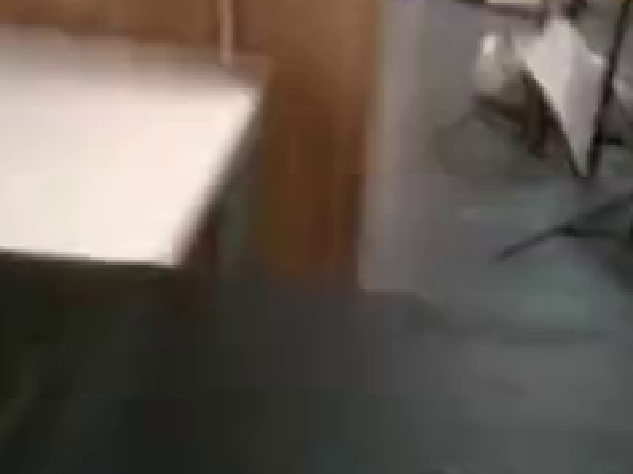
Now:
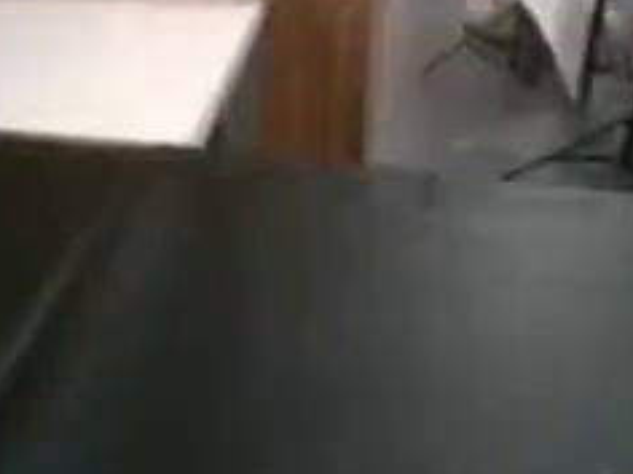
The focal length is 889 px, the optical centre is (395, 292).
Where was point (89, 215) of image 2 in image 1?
[47, 345]
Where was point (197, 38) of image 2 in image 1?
[188, 126]
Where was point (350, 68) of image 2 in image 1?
[349, 157]
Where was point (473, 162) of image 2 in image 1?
[481, 233]
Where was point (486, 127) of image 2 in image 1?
[495, 198]
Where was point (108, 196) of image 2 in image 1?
[70, 322]
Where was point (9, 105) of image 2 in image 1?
out of view
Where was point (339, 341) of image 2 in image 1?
out of view
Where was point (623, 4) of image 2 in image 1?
out of view
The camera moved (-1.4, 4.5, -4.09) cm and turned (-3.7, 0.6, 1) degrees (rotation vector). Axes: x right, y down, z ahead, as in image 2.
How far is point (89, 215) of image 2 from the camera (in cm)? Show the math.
Match in image 1: (47, 345)
Lens distortion: small
Corrected for the turn = (47, 345) rotated by (3.7, -0.6, -1) degrees = (37, 294)
Disparity in y = 294 - 215 = 79 px
Pixels from centre = 294 - 292 = 2 px
Depth = (focal length · move down - pixels from centre · move ahead) / disparity = (889 · 4.5 - 2 · (-4.09)) / 79 = (4000.5 - (-8.18)) / 79 = 4008.68 / 79 = 50.7 cm
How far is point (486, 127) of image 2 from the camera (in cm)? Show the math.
Match in image 1: (495, 198)
Lens distortion: small
Corrected for the turn = (495, 198) rotated by (3.7, -0.6, -1) degrees = (484, 138)
Disparity in y = 138 - 127 = 11 px
Pixels from centre = 138 - 292 = -154 px
Depth = (focal length · move down - pixels from centre · move ahead) / disparity = (889 · 4.5 - (-154) · (-4.09)) / 11 = (4000.5 - 629.86) / 11 = 3370.64 / 11 = 306.4 cm
